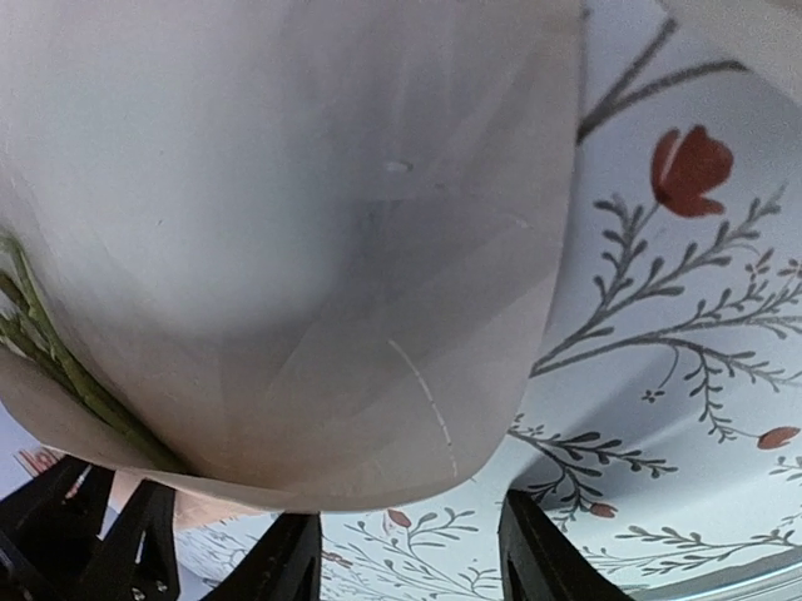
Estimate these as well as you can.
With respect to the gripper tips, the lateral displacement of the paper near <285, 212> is 0.021 metres left.
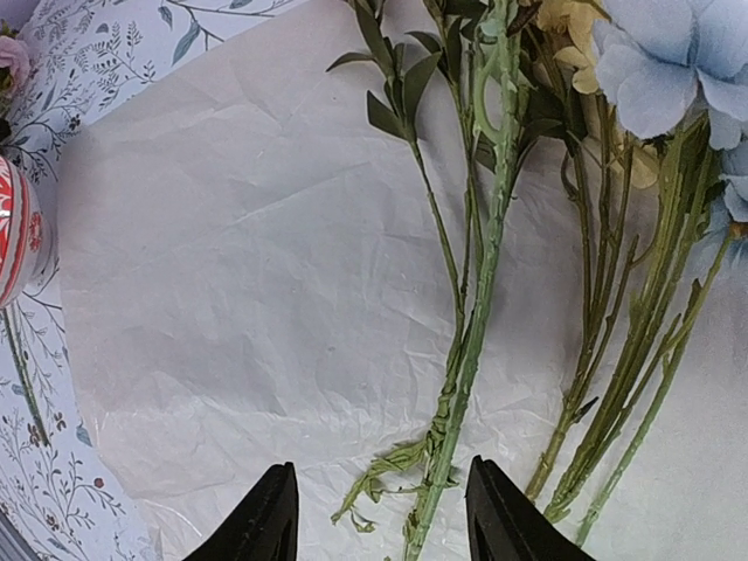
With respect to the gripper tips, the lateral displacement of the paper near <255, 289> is 0.061 metres left.
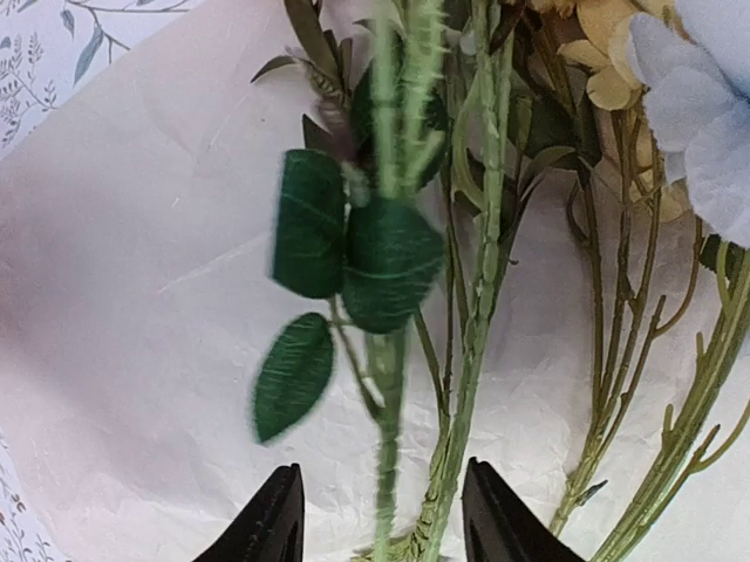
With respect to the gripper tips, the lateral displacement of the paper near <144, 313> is 0.100 metres left.
